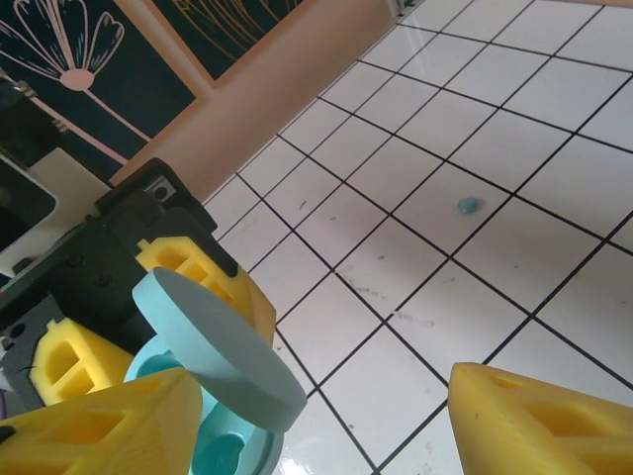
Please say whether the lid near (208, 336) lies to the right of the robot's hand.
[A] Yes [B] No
B
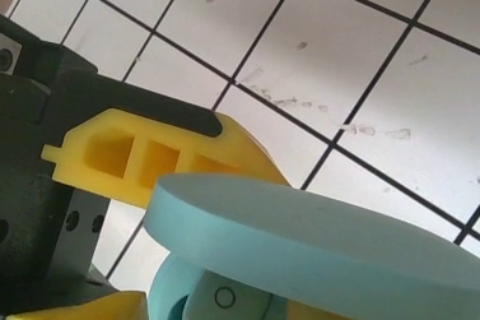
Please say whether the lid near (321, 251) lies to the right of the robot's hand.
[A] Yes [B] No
A
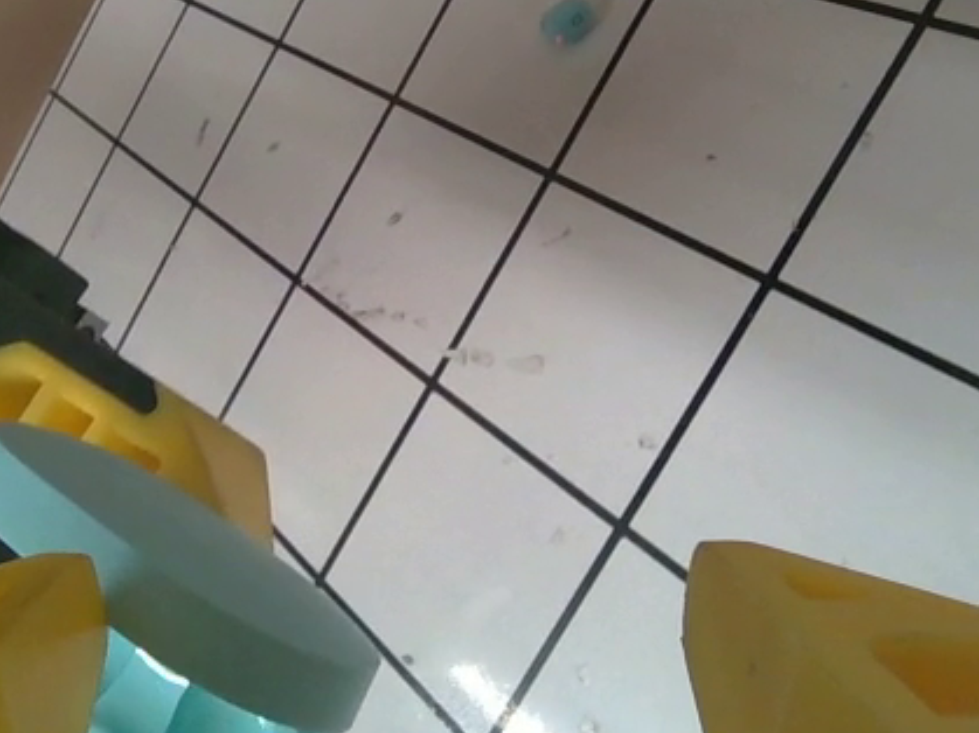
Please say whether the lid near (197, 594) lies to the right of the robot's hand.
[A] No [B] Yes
A
